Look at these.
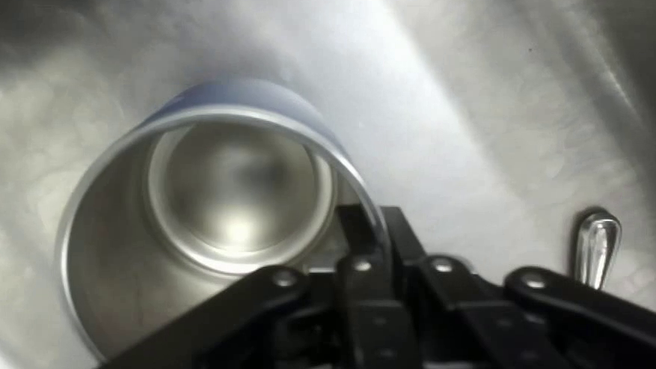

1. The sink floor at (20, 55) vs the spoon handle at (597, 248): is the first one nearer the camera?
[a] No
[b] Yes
[b]
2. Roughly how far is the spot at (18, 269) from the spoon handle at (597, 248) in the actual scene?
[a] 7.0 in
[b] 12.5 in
[b]
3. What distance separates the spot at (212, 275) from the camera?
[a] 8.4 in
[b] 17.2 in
[a]
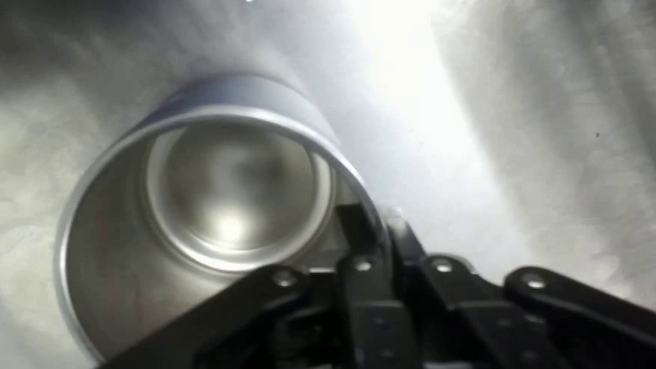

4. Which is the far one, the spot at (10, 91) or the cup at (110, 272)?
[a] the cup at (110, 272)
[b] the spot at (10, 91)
[b]
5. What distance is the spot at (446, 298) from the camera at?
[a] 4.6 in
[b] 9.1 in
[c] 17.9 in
[a]
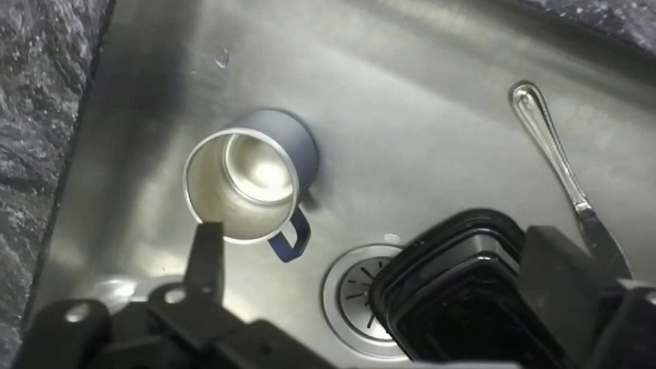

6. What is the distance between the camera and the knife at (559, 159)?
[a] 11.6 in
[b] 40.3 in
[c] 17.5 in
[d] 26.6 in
[c]
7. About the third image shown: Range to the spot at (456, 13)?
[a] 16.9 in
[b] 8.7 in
[a]
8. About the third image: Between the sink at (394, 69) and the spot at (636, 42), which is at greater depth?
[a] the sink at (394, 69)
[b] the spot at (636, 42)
[a]
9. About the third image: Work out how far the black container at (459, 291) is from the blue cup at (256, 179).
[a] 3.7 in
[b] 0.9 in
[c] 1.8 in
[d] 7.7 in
[d]
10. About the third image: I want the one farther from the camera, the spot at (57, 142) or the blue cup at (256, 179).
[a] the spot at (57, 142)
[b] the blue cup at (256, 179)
[b]
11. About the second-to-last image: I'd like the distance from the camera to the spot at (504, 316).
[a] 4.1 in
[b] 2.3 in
[a]
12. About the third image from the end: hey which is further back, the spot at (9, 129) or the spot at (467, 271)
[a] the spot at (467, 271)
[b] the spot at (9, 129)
[b]
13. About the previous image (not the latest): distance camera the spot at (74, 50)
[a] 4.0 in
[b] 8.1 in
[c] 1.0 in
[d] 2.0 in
[b]
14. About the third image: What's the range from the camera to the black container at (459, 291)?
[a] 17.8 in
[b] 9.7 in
[a]
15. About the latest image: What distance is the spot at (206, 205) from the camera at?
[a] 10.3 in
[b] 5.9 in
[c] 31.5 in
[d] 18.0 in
[d]
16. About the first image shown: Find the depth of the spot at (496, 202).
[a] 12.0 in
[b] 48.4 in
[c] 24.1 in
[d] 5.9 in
[a]
